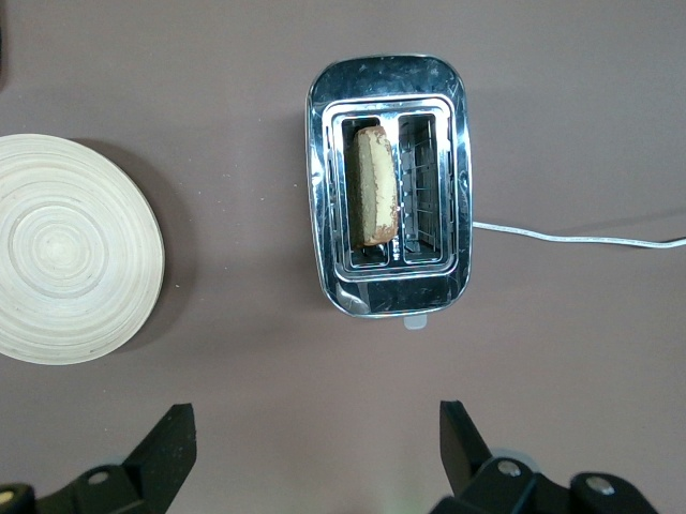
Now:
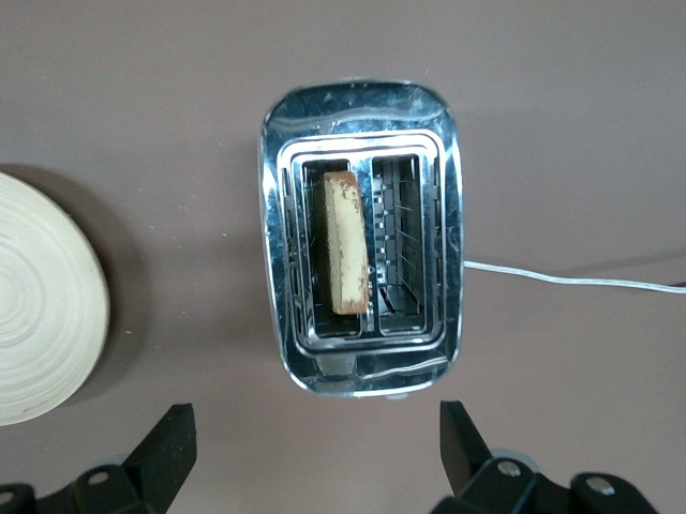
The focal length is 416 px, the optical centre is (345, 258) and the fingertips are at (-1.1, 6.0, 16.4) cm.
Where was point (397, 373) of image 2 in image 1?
[417, 296]
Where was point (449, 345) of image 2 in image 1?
[461, 272]
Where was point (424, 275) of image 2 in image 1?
[440, 214]
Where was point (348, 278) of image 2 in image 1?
[381, 206]
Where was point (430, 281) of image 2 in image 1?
[445, 218]
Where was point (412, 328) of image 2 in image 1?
[430, 259]
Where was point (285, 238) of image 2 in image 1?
[327, 183]
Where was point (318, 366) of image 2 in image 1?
[354, 290]
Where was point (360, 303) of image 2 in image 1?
[391, 228]
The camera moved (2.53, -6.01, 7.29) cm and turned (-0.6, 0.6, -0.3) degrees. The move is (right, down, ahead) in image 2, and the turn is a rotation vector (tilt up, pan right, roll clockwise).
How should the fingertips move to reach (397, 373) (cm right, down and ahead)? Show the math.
Match in image 1: (417, 296)
Lens distortion: small
Without the rotation = (417, 296) rotated by (0.6, -0.6, 0.3) degrees = (412, 292)
Shift in y = 292 - 373 = -81 px
Pixels from centre = 292 - 258 = 34 px
Depth = (focal length * move down - pixels from centre * move ahead) / shift = (416 * (-6.01) - 34 * 7.29) / (-81) = (-2500.16 - 247.86) / (-81) = -2748.02 / (-81) = 33.9 cm
Right of the camera = (x - centre x) * depth / focal length = (397 - 345) * 33.9 / 416 = 4.2 cm
Down from the camera = (y - centre y) * depth / focal length = (373 - 258) * 33.9 / 416 = 9.4 cm
Offset = (right, down, depth) - fingertips = (4.2, 9.4, 33.9) - (-1.1, 6.0, 16.4) = (5.3, 3.4, 17.5) cm
Between the fingers? no
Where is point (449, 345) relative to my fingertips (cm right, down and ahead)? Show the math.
Match in image 1: (461, 272)
Lens distortion: small
Without the rotation = (461, 272) rotated by (0.6, -0.6, 0.3) degrees = (456, 268)
Shift in y = 268 - 345 = -77 px
Pixels from centre = 268 - 258 = 10 px
Depth = (focal length * move down - pixels from centre * move ahead) / shift = (416 * (-6.01) - 10 * 7.29) / (-77) = (-2500.16 - 72.9) / (-77) = -2573.06 / (-77) = 33.4 cm
Right of the camera = (x - centre x) * depth / focal length = (449 - 345) * 33.4 / 416 = 8.3 cm
Down from the camera = (y - centre y) * depth / focal length = (345 - 258) * 33.4 / 416 = 7.0 cm
Offset = (right, down, depth) - fingertips = (8.3, 7.0, 33.4) - (-1.1, 6.0, 16.4) = (9.4, 1.0, 17.0) cm
Between the fingers? no
